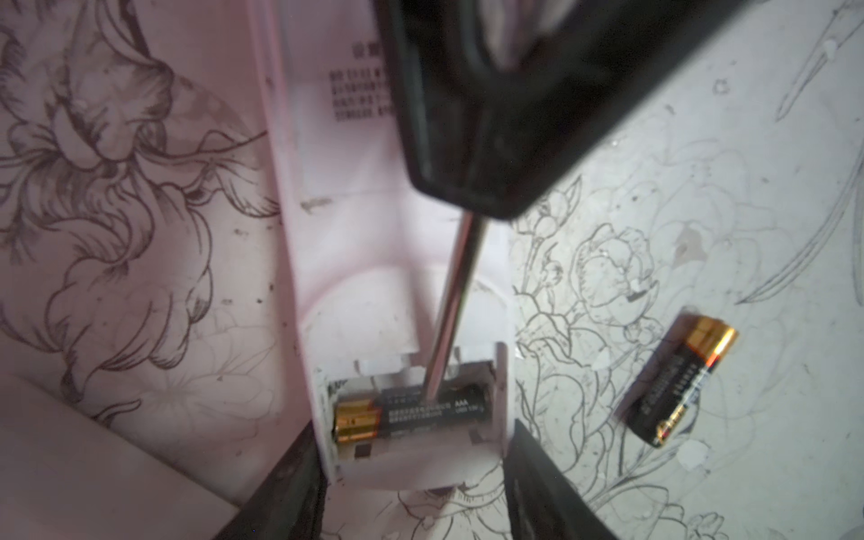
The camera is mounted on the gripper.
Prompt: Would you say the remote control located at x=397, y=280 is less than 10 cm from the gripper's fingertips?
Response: yep

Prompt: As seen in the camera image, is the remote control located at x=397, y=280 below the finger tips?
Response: nope

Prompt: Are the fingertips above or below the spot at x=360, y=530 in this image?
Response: above

